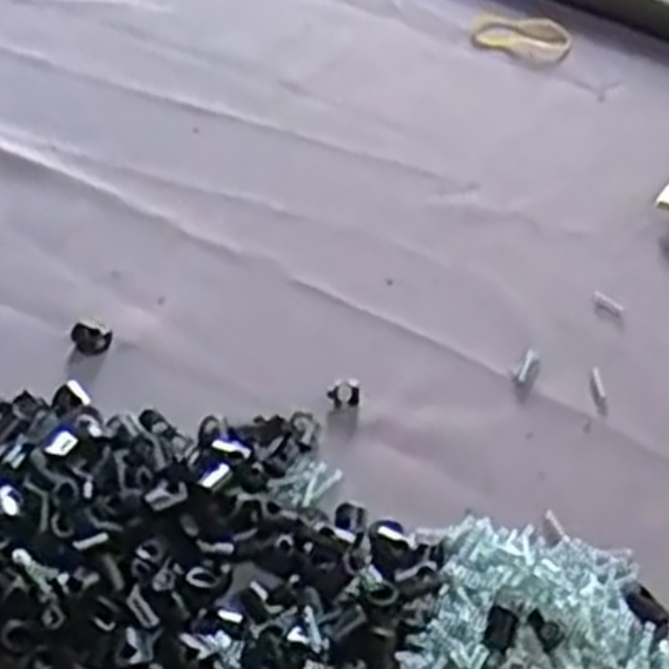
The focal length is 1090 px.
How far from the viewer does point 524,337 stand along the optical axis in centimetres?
45.3

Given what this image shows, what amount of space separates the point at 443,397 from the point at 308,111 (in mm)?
207

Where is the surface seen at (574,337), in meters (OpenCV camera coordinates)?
(0.101, 0.001, 0.454)

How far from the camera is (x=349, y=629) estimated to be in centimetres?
34.8

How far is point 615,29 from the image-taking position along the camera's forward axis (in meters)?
0.621

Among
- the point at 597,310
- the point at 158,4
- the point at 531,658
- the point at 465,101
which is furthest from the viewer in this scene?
the point at 158,4

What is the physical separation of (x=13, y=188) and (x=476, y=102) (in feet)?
0.768

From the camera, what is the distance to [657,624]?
35.4 centimetres

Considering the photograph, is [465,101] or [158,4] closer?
[465,101]

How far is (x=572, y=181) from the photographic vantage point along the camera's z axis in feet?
1.740

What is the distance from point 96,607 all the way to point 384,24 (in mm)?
400

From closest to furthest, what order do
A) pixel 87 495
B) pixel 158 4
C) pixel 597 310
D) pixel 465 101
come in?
pixel 87 495, pixel 597 310, pixel 465 101, pixel 158 4

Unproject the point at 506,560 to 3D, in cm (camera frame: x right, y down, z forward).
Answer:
(5.7, 7.5, 36.1)

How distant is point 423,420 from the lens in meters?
0.427

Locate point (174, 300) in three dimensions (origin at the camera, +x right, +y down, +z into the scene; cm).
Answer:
(-6.8, -1.4, 47.8)

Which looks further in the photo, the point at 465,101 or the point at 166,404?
the point at 465,101

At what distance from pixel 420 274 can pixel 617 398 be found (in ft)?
0.343

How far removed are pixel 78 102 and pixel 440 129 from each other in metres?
0.187

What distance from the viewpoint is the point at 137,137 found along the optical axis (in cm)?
55.7

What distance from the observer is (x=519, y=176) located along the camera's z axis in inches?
20.87

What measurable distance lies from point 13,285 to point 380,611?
0.765 ft

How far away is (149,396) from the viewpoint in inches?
17.11

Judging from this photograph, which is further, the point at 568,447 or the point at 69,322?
the point at 69,322
